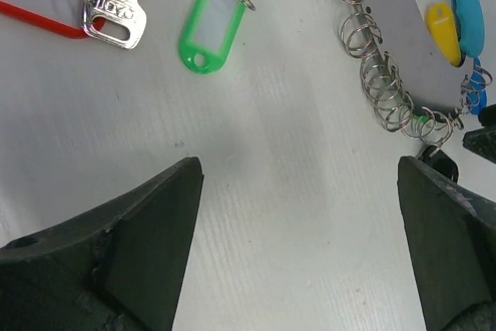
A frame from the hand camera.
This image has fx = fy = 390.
1. In the camera image, which one lacks the other on its left side: the green tag at (209,32) or the silver key at (111,2)? Return JSON.
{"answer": "the silver key"}
2. With the camera turning rightward, would whatever is at the centre of the current view leave the shot later or earlier than the silver key at (111,2)? Return JSON.
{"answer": "later"}
